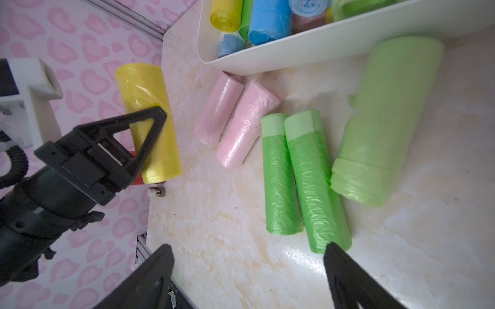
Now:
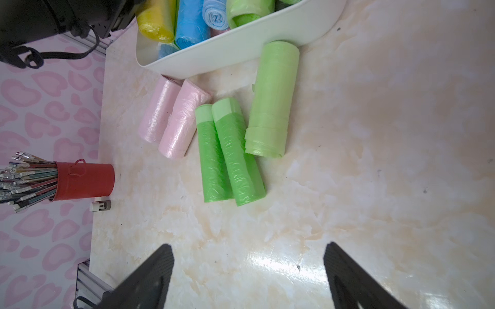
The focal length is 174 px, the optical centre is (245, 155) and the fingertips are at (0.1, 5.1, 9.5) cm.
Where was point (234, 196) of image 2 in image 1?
[308, 236]
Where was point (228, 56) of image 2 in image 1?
[315, 53]
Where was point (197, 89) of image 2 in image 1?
[266, 93]
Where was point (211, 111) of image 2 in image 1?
[283, 124]
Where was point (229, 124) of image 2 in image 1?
[309, 147]
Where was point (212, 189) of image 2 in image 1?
[279, 220]
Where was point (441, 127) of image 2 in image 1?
out of view
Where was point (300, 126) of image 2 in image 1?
[420, 163]
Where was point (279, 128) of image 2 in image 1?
[392, 167]
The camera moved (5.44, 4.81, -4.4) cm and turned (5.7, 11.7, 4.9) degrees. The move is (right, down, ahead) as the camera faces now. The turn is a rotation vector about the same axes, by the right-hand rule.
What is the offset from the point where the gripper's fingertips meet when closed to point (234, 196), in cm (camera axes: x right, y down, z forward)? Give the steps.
Same point in image 1: (308, 236)
Lens distortion: small
Without the rotation = (308, 236) rotated by (-5.7, -11.7, -4.9) degrees = (279, 249)
Disparity in y = 249 - 196 = 53 px
Pixels from centre = 249 - 155 = 94 px
Depth = (focal length * move down - pixels from centre * move ahead) / disparity = (174 * 4.81 - 94 * (-4.4)) / 53 = (836.94 - (-413.6)) / 53 = 1250.54 / 53 = 23.6 cm
Right of the camera ~ -1.4 cm
Down from the camera ~ 5.2 cm
From the fingertips = (right, down, depth) - fingertips = (-1.4, 5.2, 23.6) - (0.1, 5.1, 9.5) = (-1.5, 0.1, 14.1) cm
Is that point where the fingertips would close? no
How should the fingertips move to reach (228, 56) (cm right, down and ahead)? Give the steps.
Same point in image 1: (315, 53)
Lens distortion: small
Without the rotation = (315, 53) rotated by (-5.7, -11.7, -4.9) degrees = (267, 76)
Disparity in x = 267 - 228 = 39 px
Pixels from centre = 267 - 245 = 22 px
Depth = (focal length * move right - pixels from centre * move ahead) / disparity = (174 * 5.44 - 22 * (-4.4)) / 39 = (946.56 - (-96.8)) / 39 = 1043.36 / 39 = 26.8 cm
Right of the camera ~ -2.6 cm
Down from the camera ~ -14.3 cm
From the fingertips = (right, down, depth) - fingertips = (-2.6, -14.3, 26.8) - (0.1, 5.1, 9.5) = (-2.7, -19.4, 17.3) cm
Is that point where the fingertips would close? no
